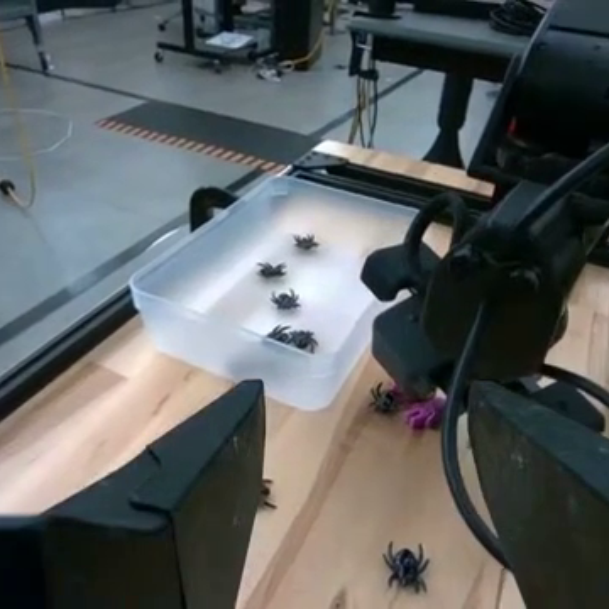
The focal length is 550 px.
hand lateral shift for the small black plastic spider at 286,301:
left: 4 cm
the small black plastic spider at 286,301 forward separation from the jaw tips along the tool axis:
40 cm
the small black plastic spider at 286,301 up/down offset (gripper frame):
down: 12 cm
